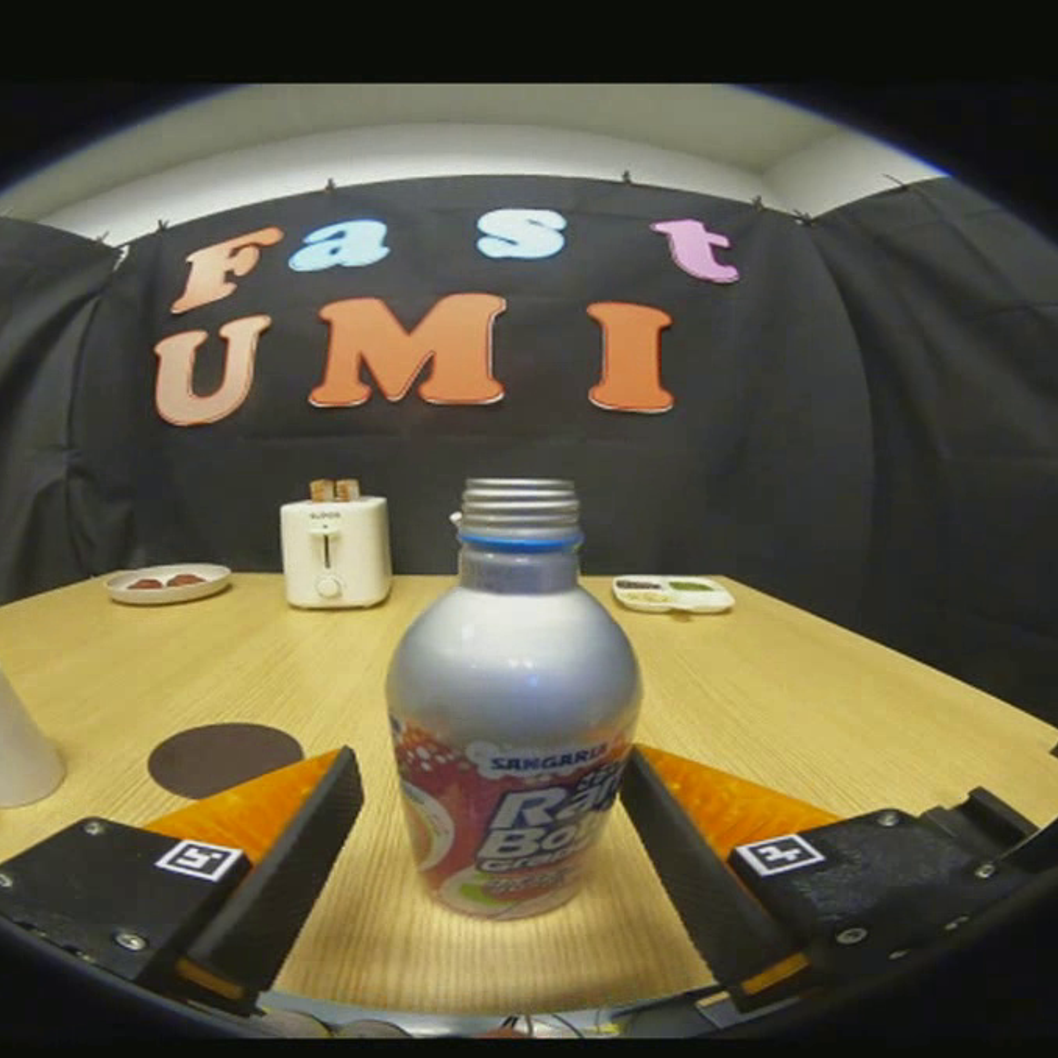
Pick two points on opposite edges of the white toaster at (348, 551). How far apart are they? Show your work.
Physical span ≈ 15.6 cm
Edges: (282, 555), (390, 550)
Apparent span = √((390 − 282)² + (555 − 550)²) = 108 px
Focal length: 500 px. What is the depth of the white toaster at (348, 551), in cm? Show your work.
Distance from the camera = focal length × physical span / apparent span = 500 × 15.6 / 108 = 72.2 cm
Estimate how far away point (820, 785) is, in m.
0.22
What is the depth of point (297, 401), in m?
0.89
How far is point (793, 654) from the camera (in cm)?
44.9
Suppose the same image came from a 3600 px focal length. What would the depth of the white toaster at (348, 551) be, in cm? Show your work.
Distance from the camera = focal length × physical span / apparent span = 3600 × 15.6 / 108 = 520.0 cm
